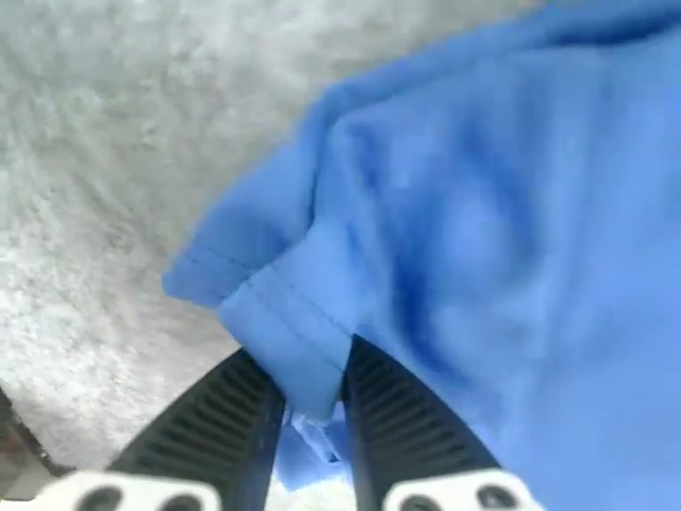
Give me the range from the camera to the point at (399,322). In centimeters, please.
approx. 12.4 cm
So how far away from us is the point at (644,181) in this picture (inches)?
approx. 3.8 in
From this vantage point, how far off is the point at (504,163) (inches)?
approx. 3.8 in
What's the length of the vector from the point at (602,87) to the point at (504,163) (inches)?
approx. 0.8 in
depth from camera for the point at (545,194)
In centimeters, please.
approx. 9.9 cm
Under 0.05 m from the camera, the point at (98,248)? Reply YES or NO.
NO
